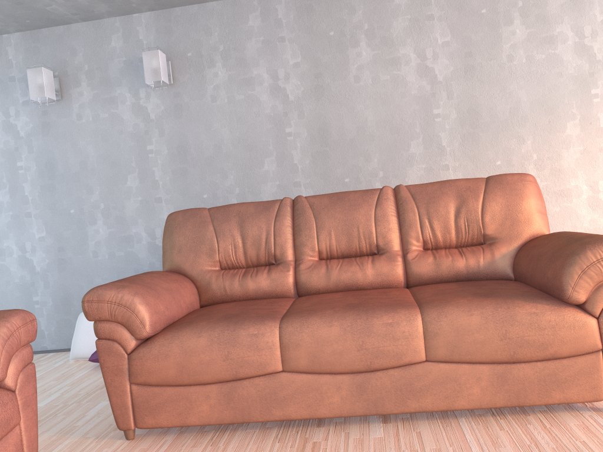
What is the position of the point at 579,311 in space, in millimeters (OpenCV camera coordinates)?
(1033, 318, 1938)

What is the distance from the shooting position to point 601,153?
3541 mm

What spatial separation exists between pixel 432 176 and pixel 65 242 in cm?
280

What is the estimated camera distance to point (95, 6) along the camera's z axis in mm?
3673

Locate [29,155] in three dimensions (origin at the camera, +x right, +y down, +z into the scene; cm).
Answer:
(-209, -54, 401)

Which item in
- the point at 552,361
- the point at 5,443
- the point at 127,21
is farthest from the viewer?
the point at 127,21

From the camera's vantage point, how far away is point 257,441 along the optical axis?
2030 millimetres

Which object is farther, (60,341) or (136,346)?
(60,341)

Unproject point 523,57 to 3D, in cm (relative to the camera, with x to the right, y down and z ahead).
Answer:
(152, -115, 358)

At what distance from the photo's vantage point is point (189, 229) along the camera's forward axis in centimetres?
286

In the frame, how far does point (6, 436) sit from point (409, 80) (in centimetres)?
312

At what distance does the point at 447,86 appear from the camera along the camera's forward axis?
11.9ft

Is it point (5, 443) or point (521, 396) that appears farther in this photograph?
point (521, 396)

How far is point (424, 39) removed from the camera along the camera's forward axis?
365 centimetres

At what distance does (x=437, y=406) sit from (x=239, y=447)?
0.78m

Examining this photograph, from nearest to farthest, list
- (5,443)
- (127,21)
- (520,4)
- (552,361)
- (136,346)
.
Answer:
(5,443), (552,361), (136,346), (520,4), (127,21)

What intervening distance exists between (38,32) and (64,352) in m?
2.45

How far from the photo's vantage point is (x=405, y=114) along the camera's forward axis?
368 cm

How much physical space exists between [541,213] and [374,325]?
4.00ft

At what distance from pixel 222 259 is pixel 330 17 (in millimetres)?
2004

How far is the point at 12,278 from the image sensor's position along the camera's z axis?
4.06 meters

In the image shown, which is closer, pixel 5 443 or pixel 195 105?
pixel 5 443

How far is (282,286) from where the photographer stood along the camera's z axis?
8.69 ft
